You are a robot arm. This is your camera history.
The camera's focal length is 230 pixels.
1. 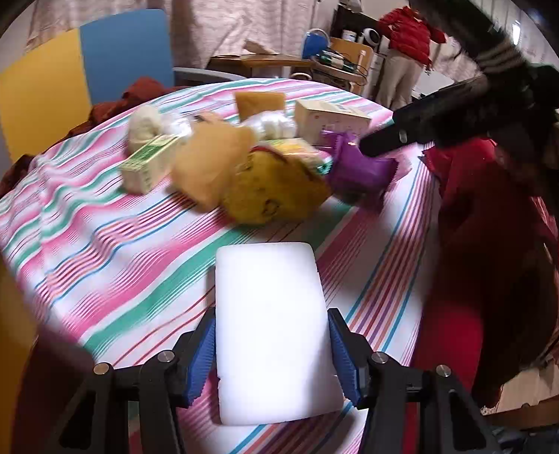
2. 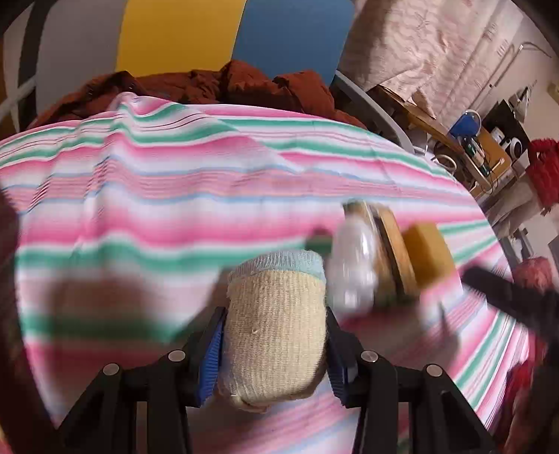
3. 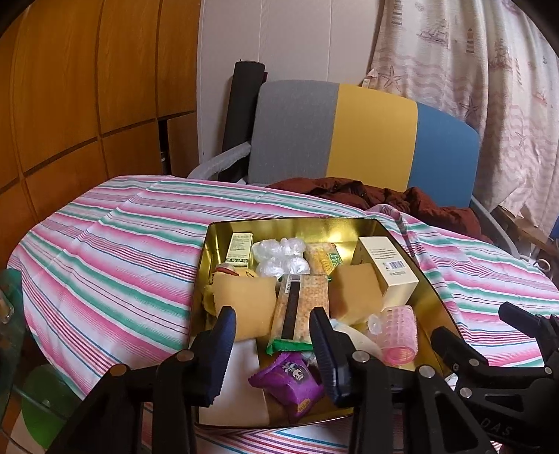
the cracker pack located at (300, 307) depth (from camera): 20.0 centimeters
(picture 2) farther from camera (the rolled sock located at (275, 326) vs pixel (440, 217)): pixel (440, 217)
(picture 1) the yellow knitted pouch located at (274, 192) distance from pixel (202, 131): 9.9 centimeters
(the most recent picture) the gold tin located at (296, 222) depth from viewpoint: 35.4 centimeters
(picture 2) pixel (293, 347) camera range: 7.8 centimeters
